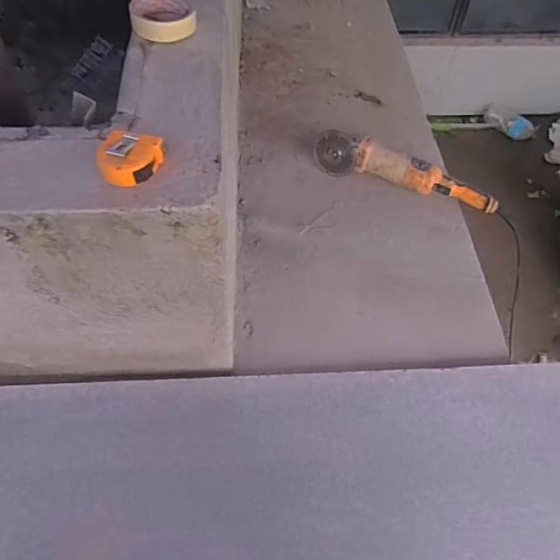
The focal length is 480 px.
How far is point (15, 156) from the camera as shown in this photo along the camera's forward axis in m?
0.51

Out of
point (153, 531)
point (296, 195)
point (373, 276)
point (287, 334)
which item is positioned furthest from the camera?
point (296, 195)

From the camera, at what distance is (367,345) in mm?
855

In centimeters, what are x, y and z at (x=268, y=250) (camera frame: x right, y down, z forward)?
(-2.3, -5.9, 96.5)

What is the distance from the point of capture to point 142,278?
0.57 meters

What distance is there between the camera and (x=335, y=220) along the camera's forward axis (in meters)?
1.02

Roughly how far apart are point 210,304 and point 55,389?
32.2cm

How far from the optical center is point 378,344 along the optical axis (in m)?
0.86

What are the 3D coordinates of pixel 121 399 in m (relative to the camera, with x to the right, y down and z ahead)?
(-0.244, 0.184, 0.749)

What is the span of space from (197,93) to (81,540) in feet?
1.93

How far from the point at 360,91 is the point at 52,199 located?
1019 millimetres

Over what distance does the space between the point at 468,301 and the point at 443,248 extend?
0.433 feet

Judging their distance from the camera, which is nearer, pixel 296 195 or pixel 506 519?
pixel 506 519

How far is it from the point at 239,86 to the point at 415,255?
2.274 ft

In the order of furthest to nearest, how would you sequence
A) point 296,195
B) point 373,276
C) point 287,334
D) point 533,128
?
point 533,128 > point 296,195 > point 373,276 > point 287,334

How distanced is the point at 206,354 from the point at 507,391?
1.568 feet

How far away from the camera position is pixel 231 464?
69.0cm

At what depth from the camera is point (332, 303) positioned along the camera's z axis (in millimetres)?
895

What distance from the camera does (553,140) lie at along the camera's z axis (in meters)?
2.50

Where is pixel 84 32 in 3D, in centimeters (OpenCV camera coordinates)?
(-69.8, -88.6, 173.5)

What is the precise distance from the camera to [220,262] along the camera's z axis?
21.58 inches

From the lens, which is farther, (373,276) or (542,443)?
(373,276)

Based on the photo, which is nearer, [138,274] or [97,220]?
[97,220]
